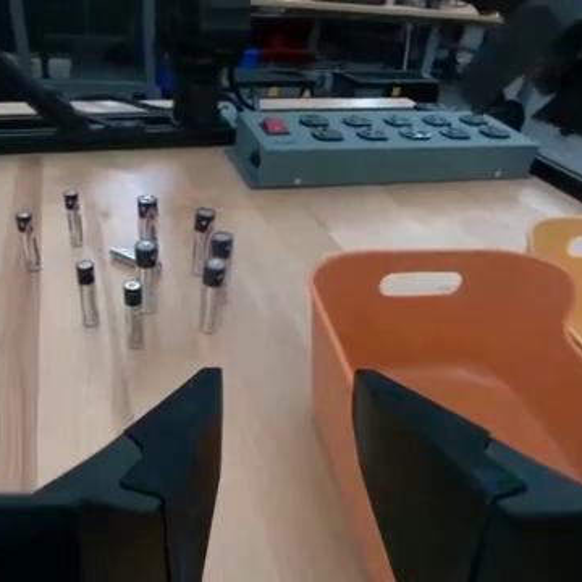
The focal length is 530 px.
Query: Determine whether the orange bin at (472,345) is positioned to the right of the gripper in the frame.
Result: Yep
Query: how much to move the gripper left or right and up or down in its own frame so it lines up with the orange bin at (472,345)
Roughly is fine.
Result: Right 12cm, then down 8cm
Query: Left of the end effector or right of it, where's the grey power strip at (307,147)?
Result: Right
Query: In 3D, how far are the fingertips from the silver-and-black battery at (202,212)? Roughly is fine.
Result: 26cm
